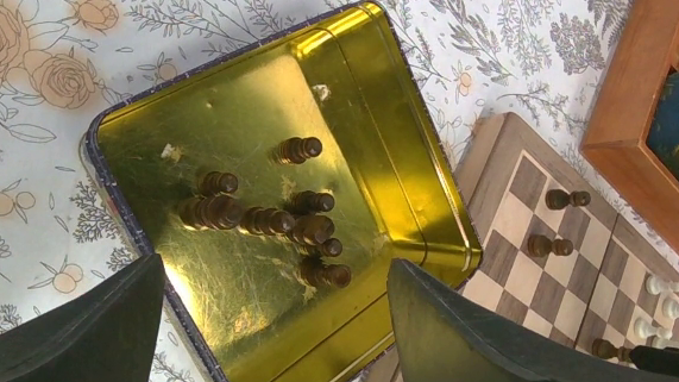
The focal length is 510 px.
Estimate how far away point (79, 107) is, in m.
0.253
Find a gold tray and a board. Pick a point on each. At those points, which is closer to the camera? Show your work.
Gold tray: at (284, 337), depth ≈ 29.5 cm
Board: at (574, 298), depth ≈ 38.4 cm
Comparison: 29.5 < 38.4
Closer to the camera: gold tray
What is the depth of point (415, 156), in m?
0.300
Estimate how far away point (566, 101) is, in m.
0.425
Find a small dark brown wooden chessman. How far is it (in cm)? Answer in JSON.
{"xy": [561, 198], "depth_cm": 36.5}
